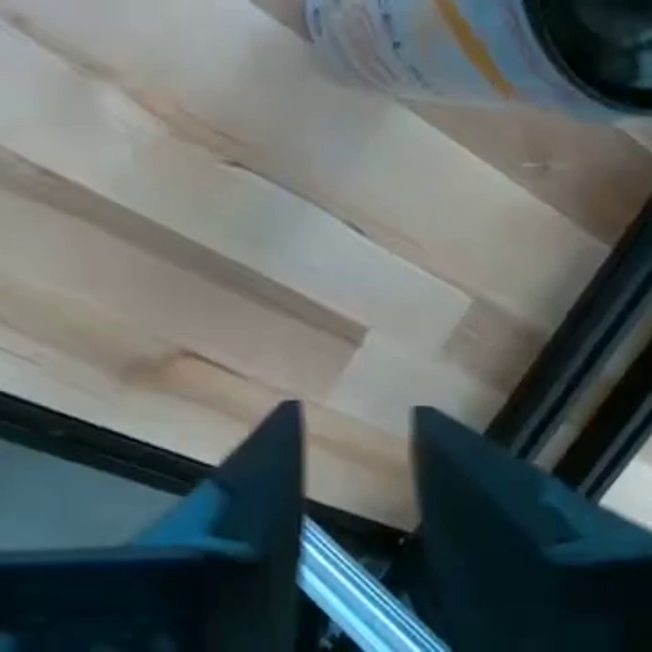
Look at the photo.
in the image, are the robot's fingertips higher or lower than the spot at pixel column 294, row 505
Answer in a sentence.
In the image, the robot's fingertips appear higher than the spot at pixel column 294, row 505.

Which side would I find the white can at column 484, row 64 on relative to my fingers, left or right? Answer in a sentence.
For alignment with the white can at column 484, row 64, the direction of travel is right.

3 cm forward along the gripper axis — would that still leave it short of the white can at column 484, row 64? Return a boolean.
False

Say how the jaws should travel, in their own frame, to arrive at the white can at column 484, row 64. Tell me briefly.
Shift 1.9 cm right, 6.3 cm up and 1.8 cm forward.

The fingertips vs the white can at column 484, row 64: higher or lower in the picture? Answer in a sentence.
The fingertips are lower in the picture.

